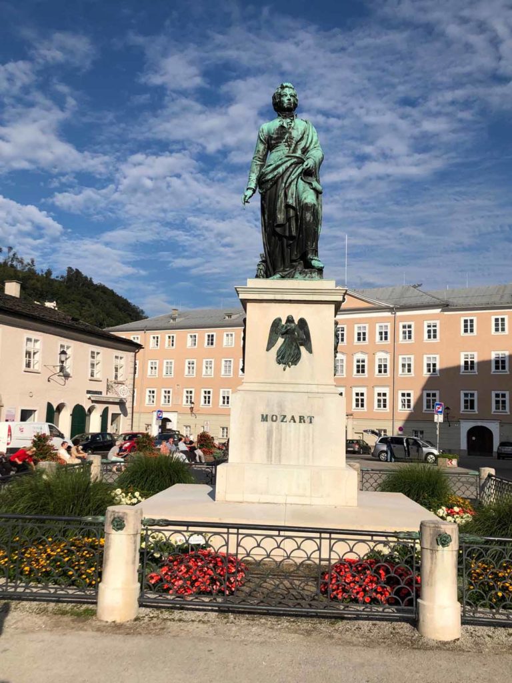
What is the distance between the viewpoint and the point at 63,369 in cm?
3834

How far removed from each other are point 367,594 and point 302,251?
5.72 meters

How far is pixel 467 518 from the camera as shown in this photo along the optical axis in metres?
8.62

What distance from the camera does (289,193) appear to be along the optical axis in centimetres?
968

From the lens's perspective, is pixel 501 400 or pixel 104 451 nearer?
pixel 104 451

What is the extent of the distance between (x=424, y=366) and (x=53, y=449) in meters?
42.4

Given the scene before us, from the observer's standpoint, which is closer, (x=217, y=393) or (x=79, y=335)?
(x=79, y=335)

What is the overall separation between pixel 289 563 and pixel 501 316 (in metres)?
48.3

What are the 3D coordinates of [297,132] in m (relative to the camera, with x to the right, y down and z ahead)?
(0.72, -3.59, 9.92)

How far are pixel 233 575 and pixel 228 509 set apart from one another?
191cm

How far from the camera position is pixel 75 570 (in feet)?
19.9

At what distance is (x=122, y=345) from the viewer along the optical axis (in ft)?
149

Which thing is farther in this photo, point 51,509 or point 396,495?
point 396,495

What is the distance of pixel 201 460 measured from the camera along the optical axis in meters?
22.0

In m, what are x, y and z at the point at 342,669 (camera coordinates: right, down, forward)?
(0.67, 2.54, 4.48)

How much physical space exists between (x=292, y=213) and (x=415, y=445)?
30.9 metres

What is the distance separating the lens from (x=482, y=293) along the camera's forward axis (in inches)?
2143

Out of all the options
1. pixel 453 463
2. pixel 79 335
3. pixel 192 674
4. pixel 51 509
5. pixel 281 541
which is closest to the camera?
pixel 192 674

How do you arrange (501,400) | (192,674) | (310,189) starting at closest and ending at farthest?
1. (192,674)
2. (310,189)
3. (501,400)

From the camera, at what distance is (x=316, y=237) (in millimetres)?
9758

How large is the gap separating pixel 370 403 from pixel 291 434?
4777cm

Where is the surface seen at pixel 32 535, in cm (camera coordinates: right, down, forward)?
(-264, 228, 682)

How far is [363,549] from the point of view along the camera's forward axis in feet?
22.7
